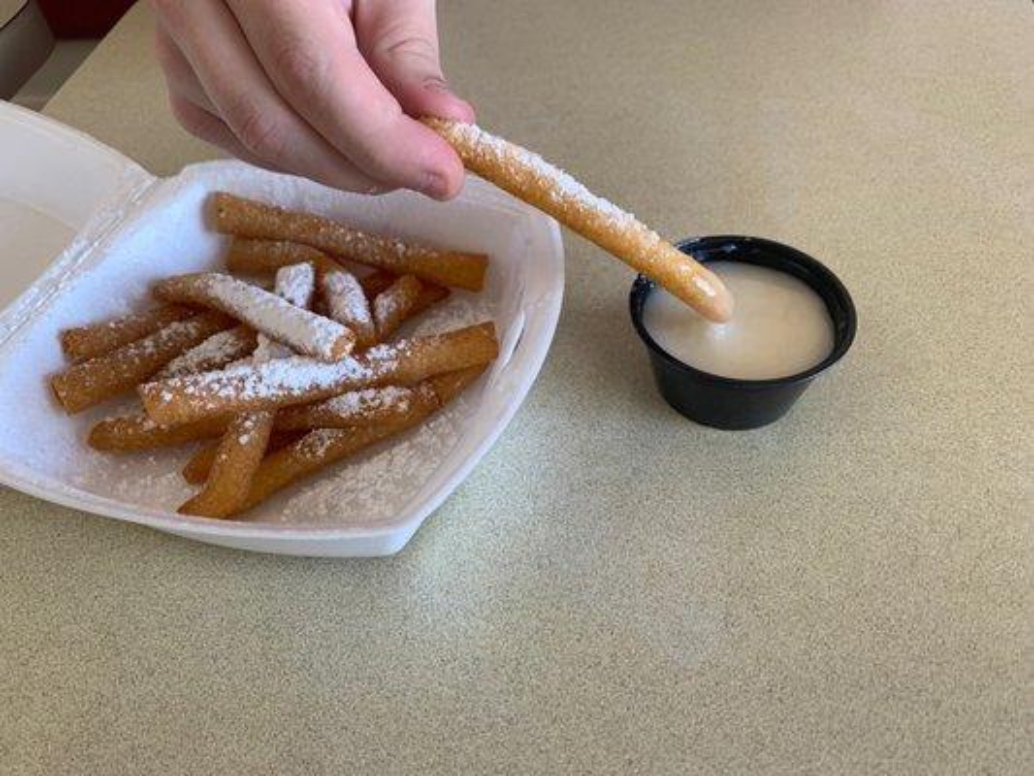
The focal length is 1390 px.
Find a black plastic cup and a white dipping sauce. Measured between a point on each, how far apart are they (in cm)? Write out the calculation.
Black plastic cup: at (734, 390), depth: about 39.3 cm
White dipping sauce: at (751, 328), depth: about 41.3 cm
Difference across the image: about 2.0 cm
Depth difference = 41.3 - 39.3 = 2.0 cm
Distance = sqrt(difference across the image^2 + depth difference^2) = sqrt(2.0^2 + 2.0^2) = 2.8 cm
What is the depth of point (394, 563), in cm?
39.4
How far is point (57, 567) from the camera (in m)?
0.400
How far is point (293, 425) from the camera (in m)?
0.410
